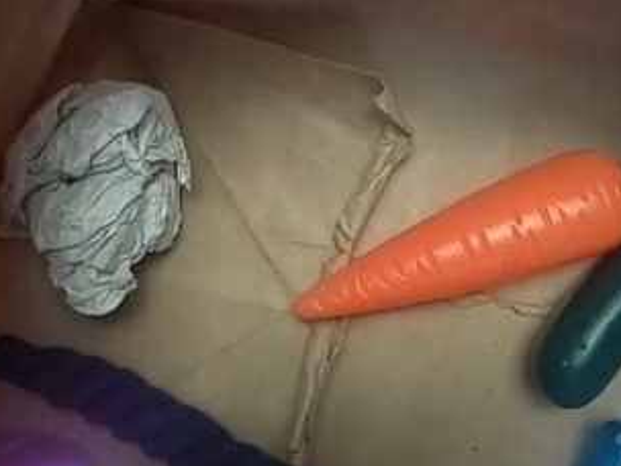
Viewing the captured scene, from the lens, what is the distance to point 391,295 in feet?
0.586

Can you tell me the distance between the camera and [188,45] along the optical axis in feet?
0.630

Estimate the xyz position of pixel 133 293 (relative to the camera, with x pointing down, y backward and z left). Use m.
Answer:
(0.018, -0.199, 0.052)

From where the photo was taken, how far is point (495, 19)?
0.179m

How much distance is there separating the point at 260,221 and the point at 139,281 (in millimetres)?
40

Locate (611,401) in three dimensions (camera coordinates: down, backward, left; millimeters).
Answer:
(49, -190, -87)

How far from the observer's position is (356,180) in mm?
192

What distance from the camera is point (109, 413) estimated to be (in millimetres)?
193

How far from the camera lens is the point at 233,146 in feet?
0.637

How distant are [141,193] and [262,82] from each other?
0.047 meters

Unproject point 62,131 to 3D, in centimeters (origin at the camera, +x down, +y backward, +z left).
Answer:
(-2.6, -17.1, 6.3)

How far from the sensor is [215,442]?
7.54 inches

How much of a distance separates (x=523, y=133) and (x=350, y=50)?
0.054 metres

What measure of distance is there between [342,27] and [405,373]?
0.328ft

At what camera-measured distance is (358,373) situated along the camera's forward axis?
0.196 metres

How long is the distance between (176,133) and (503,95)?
3.57 inches

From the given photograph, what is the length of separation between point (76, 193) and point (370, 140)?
8.0 cm

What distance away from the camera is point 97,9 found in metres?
0.188
